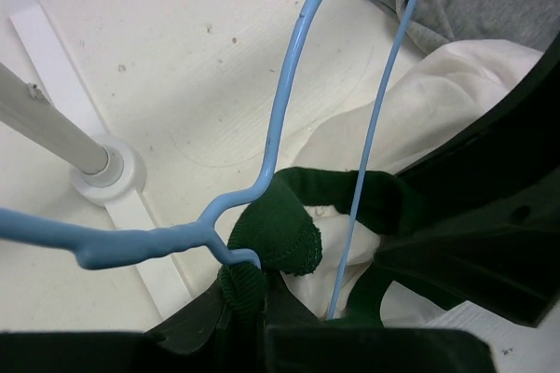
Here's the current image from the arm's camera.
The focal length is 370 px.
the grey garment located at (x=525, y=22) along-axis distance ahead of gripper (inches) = 10.1
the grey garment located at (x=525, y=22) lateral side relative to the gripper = right
